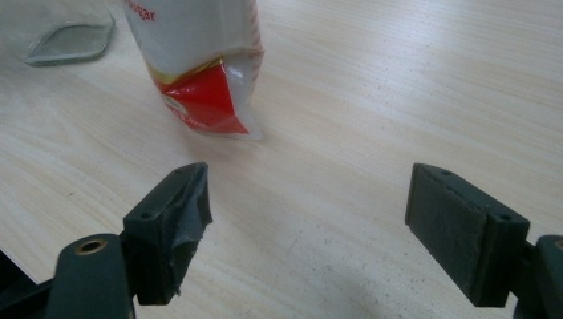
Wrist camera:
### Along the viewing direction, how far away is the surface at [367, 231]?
Around 15.0 centimeters

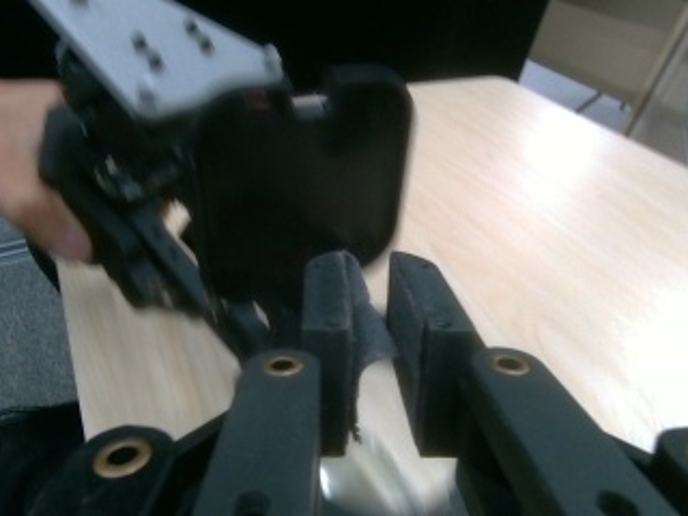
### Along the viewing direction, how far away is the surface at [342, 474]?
Around 20.9 centimeters

